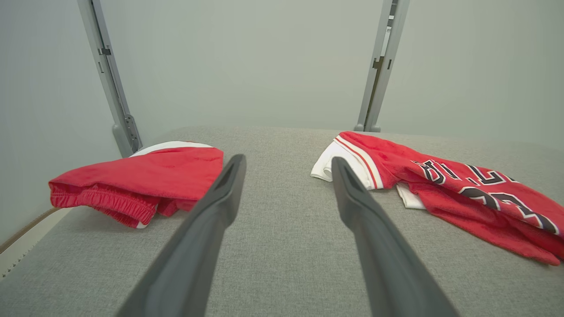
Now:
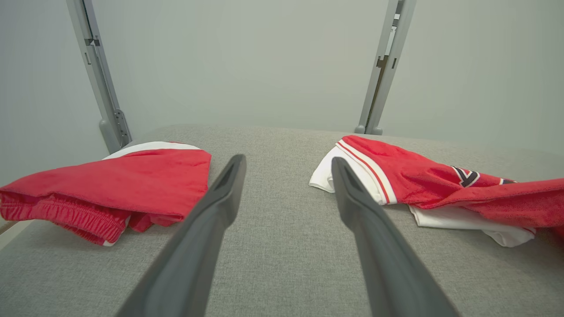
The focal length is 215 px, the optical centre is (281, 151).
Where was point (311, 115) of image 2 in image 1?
[311, 115]
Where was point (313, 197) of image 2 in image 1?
[314, 186]
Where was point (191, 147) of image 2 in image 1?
[205, 146]
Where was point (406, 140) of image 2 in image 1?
[400, 135]
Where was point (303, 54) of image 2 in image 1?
[302, 58]
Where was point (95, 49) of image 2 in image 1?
[107, 58]
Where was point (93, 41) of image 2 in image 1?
[105, 50]
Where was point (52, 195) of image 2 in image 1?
[95, 185]
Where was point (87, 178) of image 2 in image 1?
[123, 171]
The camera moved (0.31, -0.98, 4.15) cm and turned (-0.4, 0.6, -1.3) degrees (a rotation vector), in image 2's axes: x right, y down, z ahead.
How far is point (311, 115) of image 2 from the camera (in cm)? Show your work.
Same point in image 1: (311, 115)
Lens distortion: small
Without the rotation = (311, 115) rotated by (0.4, -0.6, 1.3) degrees = (310, 114)
Parallax in x = 310 - 311 = -1 px, too small to triangulate
Depth: about 85.0 cm
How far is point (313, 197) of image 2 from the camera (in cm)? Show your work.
Same point in image 1: (314, 186)
Lens distortion: small
Without the rotation = (314, 186) rotated by (0.4, -0.6, 1.3) degrees = (311, 185)
Parallax in y = 185 - 197 = -12 px
Pixels from centre = 185 - 151 = 34 px
Depth = (focal length * move down - pixels from centre * move ahead) / parallax = (215 * (-0.98) - 34 * 4.15) / (-12) = (-210.7 - 141.1) / (-12) = -351.8 / (-12) = 29.3 cm
